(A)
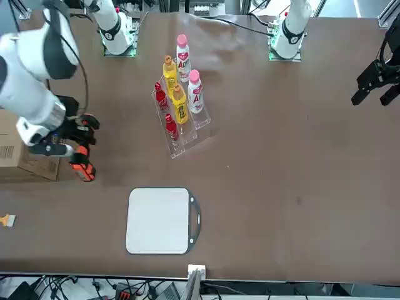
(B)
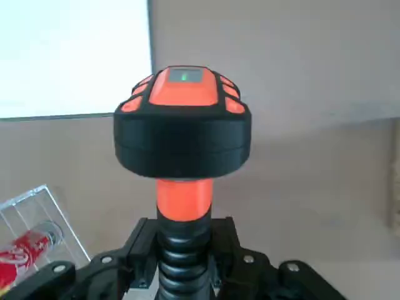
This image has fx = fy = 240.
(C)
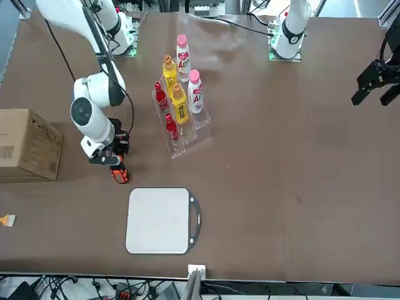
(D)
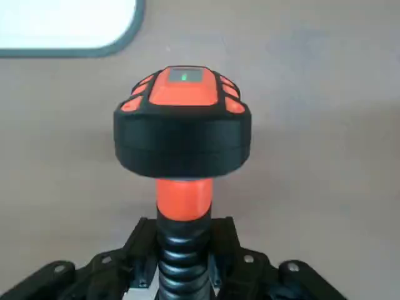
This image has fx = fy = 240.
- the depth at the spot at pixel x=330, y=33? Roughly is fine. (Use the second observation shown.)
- Looks like 15 inches.
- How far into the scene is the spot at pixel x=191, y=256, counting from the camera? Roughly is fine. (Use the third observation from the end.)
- Around 4 inches.
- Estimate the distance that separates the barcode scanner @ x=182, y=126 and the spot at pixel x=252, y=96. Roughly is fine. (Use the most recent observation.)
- 6 inches
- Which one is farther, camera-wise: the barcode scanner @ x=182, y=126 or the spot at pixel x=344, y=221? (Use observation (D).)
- The farther one is the spot at pixel x=344, y=221.
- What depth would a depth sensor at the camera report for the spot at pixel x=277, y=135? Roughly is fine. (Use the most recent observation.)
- Maybe 9 inches.
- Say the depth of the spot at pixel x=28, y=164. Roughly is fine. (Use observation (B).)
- It's about 17 inches away.
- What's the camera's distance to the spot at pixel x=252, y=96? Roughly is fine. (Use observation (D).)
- Maybe 9 inches.
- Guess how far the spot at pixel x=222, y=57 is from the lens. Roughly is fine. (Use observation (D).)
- Around 8 inches.
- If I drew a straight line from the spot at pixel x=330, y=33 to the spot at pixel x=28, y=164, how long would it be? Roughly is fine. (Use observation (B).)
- My estimate is 22 inches.
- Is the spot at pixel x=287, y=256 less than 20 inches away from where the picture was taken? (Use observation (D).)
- yes
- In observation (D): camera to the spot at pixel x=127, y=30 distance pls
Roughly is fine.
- Looks like 8 inches.
